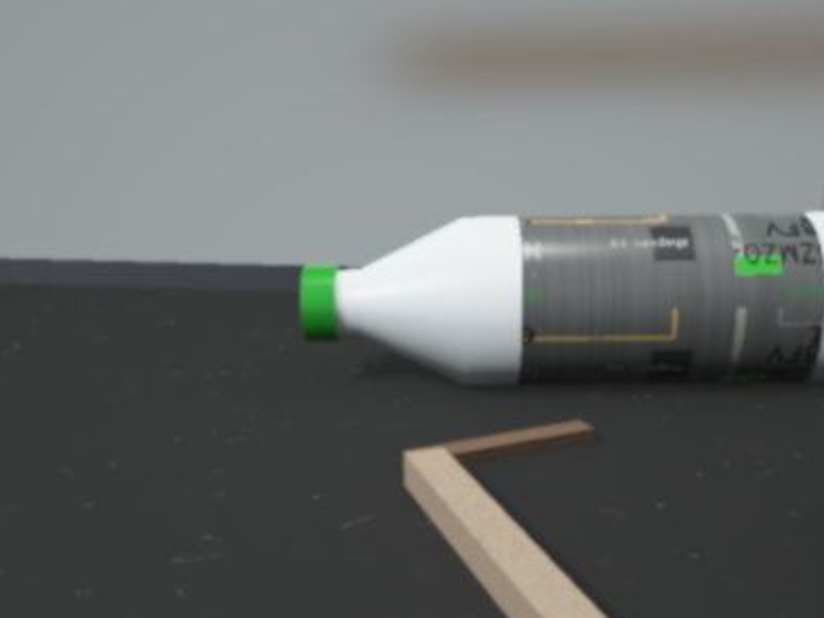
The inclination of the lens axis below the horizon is 14°.
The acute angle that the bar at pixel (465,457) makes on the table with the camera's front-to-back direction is 66°.
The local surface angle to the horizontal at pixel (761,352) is 66°.
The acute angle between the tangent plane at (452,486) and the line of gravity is 90°.
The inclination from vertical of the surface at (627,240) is 56°.
